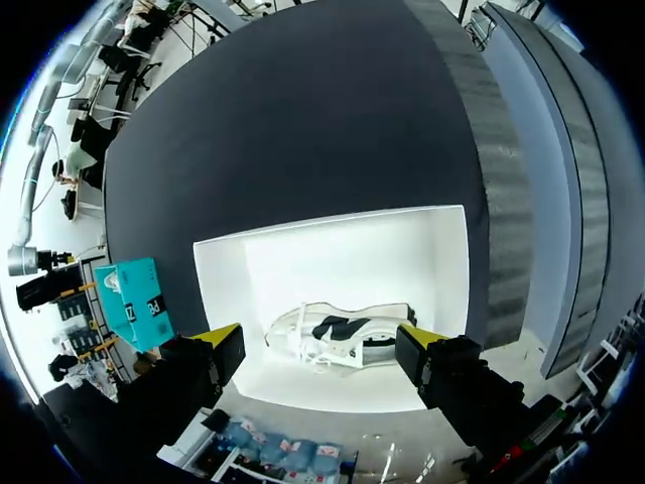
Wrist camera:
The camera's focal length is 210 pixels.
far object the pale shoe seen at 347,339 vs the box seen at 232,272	the box
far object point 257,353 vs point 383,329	point 257,353
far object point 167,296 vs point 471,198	point 167,296
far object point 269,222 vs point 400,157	point 269,222
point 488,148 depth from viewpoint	27.2 centimeters
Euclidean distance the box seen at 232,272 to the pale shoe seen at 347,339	24.2 centimeters
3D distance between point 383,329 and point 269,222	28.3 centimeters
